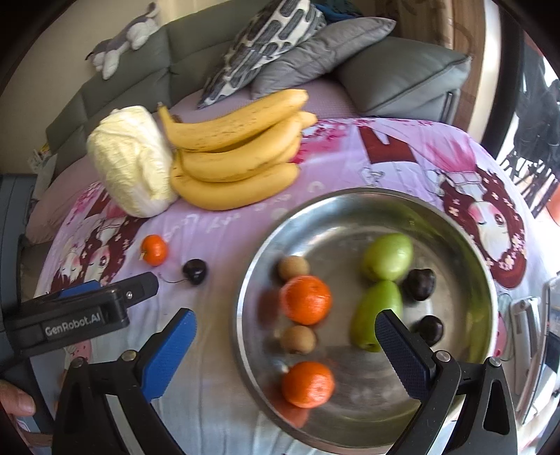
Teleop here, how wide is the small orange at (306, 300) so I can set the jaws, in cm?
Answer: A gripper closing on the small orange at (306, 300) needs an opening of about 4.0 centimeters.
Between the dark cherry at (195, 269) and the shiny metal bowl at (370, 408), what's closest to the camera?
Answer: Depth-wise, of the dark cherry at (195, 269) and the shiny metal bowl at (370, 408), the nearer is the shiny metal bowl.
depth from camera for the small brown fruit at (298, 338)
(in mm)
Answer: The z-distance from the camera to the small brown fruit at (298, 338) is 154 millimeters.
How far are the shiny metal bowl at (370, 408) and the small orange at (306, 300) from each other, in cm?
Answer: A straight line from the shiny metal bowl at (370, 408) to the small orange at (306, 300) would be 11.0 centimeters long.
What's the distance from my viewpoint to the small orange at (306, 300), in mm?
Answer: The small orange at (306, 300) sits 158 millimeters from the camera.
